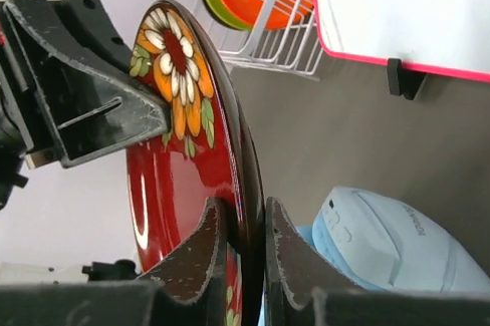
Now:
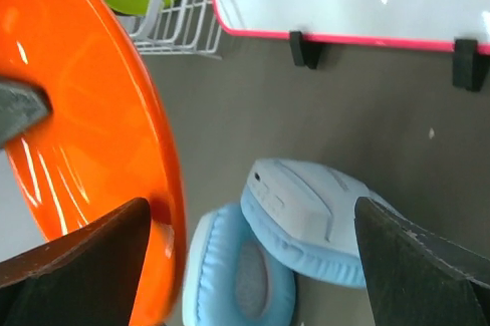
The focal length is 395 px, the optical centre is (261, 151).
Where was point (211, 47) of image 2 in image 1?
[310, 69]
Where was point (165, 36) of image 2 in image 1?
[268, 55]
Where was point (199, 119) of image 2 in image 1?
[289, 138]
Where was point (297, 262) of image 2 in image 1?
hidden
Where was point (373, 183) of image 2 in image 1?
[457, 230]
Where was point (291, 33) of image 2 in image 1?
[390, 60]
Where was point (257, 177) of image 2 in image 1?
[331, 204]
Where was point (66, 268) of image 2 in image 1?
on the gripper
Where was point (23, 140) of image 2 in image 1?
moved
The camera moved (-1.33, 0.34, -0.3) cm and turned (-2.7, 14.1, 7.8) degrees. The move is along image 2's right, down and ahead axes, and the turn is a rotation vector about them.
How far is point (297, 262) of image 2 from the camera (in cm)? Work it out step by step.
Same point in image 1: hidden, so can't triangulate
Depth ≈ 23.0 cm
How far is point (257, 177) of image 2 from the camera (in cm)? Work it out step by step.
Same point in image 1: (331, 204)
Lens distortion: small
Corrected for the turn = (331, 204) rotated by (2.7, -14.1, -7.8) degrees = (238, 181)
Disparity in x = 238 - 257 = -19 px
Pixels from centre = 238 - 261 = -23 px
Depth = (focal length * move right - pixels from centre * move ahead) / disparity = (395 * (-1.33) - (-23) * (-0.3)) / (-19) = (-525.35 - 6.9) / (-19) = -532.25 / (-19) = 28.0 cm
